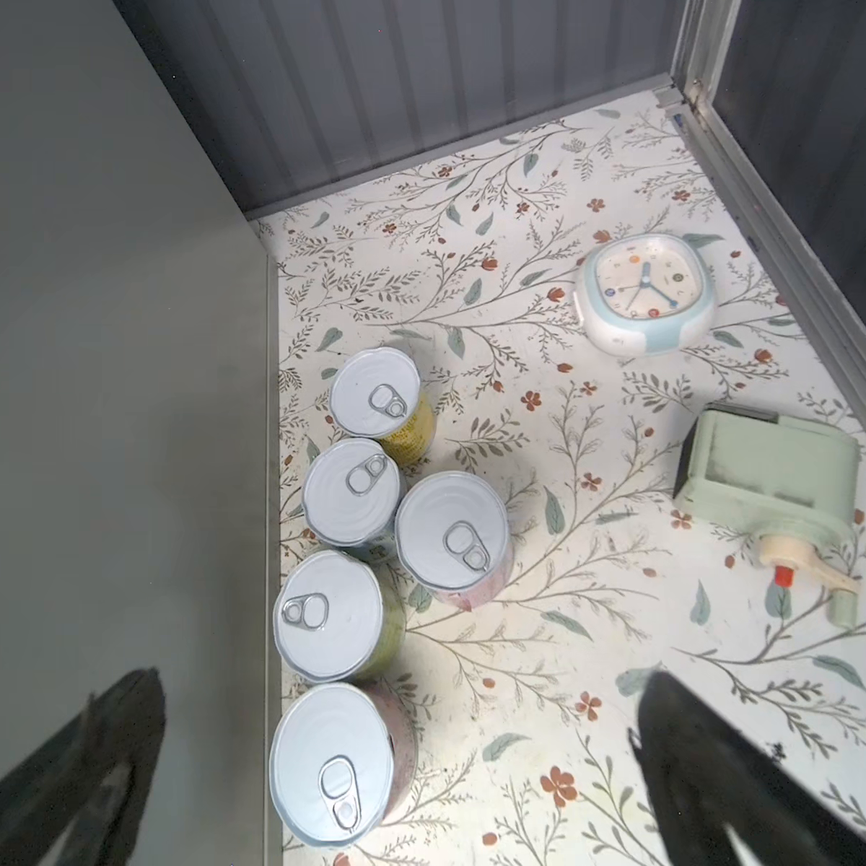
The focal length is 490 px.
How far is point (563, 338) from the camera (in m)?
0.42
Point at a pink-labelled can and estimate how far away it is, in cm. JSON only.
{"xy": [451, 515], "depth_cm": 32.1}
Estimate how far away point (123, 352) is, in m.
0.28
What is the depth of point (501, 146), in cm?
55.0
